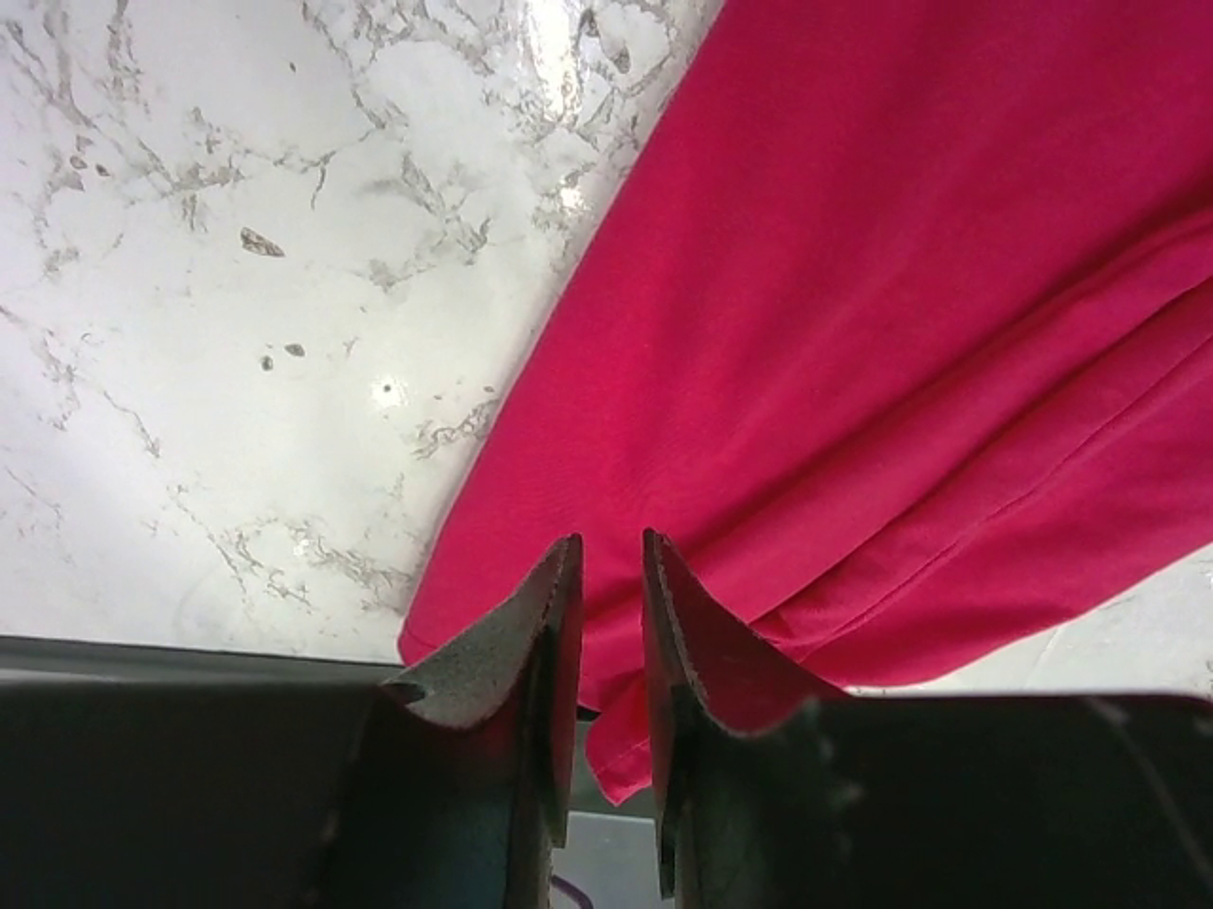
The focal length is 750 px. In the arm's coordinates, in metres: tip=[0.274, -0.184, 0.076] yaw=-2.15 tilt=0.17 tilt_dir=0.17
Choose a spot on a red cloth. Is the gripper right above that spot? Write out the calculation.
Red cloth: at (874, 345)
Where the gripper would land: (638, 370)
Offset right in the image ≈ 0.058 m
Offset up in the image ≈ 0.013 m
Image right, in the arm's axes = (cos(yaw), sin(yaw)) = (cos(-2.15), sin(-2.15)) = (-0.547, -0.837)
Image up, in the arm's axes = (-sin(yaw), cos(yaw)) = (0.837, -0.547)
Move = offset right · image right + offset up · image up = 0.058 · (-0.547, -0.837) + 0.013 · (0.837, -0.547) = (-0.021, -0.056) m
Target = tip + move = (0.274, -0.184) + (-0.021, -0.056) = (0.253, -0.240) m
Distance to move = √((-0.021)² + (-0.056)²) = 0.060 m
Lined up (within 0.02 m)? 0.060 ≥ 0.02, so no
